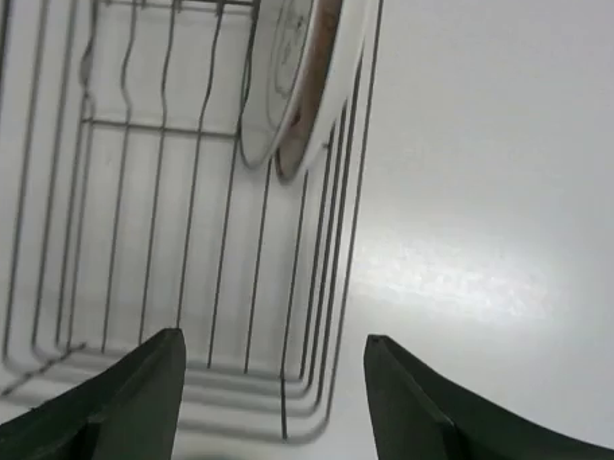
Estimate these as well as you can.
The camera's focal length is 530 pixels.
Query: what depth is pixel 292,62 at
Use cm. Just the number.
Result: 33.1
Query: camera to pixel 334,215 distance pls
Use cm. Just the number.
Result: 45.0
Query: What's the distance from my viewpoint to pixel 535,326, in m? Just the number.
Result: 0.444
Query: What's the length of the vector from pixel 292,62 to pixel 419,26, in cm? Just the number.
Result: 18.1
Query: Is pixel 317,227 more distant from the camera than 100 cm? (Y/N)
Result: N.
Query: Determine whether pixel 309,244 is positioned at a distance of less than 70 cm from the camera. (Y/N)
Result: Y.
